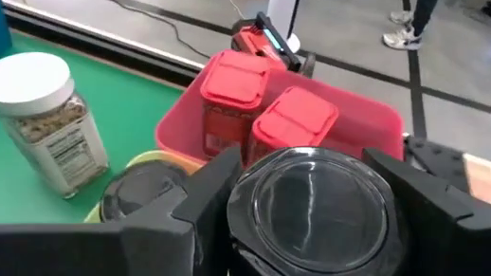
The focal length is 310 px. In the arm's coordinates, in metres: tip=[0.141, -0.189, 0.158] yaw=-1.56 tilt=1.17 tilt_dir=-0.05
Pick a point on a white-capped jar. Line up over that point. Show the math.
White-capped jar: at (27, 82)
Spot straight below the gripper: below the picture
Error right in the picture ≈ -0.153 m
Error up in the picture ≈ 0.076 m
Picture right, in the arm's axes = (cos(yaw), sin(yaw)) = (cos(-1.56), sin(-1.56)) = (0.011, -1.000)
Picture up, in the arm's axes = (-sin(yaw), cos(yaw)) = (1.000, 0.011)
Move = error right · picture right + error up · picture up = -0.153 · (0.011, -1.000) + 0.076 · (1.000, 0.011) = (0.074, 0.154) m
Target = tip + move = (0.141, -0.189) + (0.074, 0.154) = (0.215, -0.035) m
Distance to move = √(0.074² + 0.154²) = 0.171 m
Lined up before the move (within 0.02 m)? 0.171 ≥ 0.02, so no
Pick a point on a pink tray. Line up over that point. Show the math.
Pink tray: at (368, 127)
Spot straight below the gripper: below the picture
Error right in the picture ≈ 0.098 m
Error up in the picture ≈ 0.136 m
Picture right, in the arm's axes = (cos(yaw), sin(yaw)) = (cos(-1.56), sin(-1.56)) = (0.011, -1.000)
Picture up, in the arm's axes = (-sin(yaw), cos(yaw)) = (1.000, 0.011)
Move = error right · picture right + error up · picture up = 0.098 · (0.011, -1.000) + 0.136 · (1.000, 0.011) = (0.137, -0.097) m
Target = tip + move = (0.141, -0.189) + (0.137, -0.097) = (0.278, -0.286) m
Distance to move = √(0.137² + (-0.097)²) = 0.168 m
Lined up before the move (within 0.02 m)? 0.168 ≥ 0.02, so no
